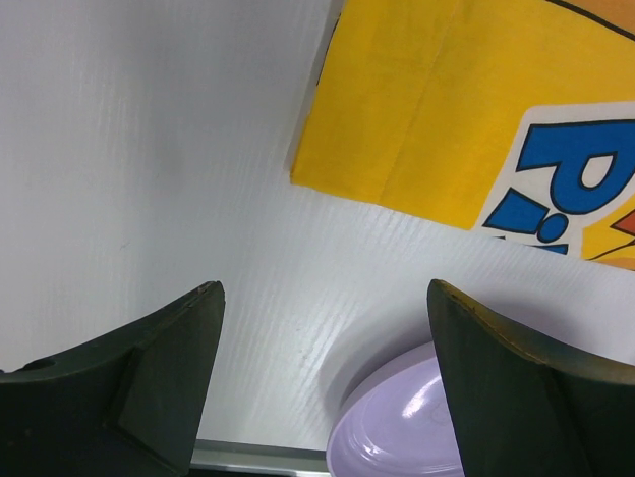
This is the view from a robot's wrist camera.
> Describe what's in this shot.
Two dark gripper fingers over a pale surface, with a flat yellow item with blue lettering at the top right and part of a glossy light purple rounded object at the bottom.
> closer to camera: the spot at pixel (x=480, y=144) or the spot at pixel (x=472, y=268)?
spot at pixel (x=480, y=144)
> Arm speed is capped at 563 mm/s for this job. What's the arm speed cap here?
The arm speed is capped at 563 mm/s.
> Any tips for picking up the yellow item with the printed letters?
Pinch an edge, lift gently.
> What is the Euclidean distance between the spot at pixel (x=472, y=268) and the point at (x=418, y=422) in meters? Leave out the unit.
0.143
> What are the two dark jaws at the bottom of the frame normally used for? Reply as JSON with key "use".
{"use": "gripping and holding objects"}
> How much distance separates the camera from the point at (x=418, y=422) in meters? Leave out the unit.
0.297
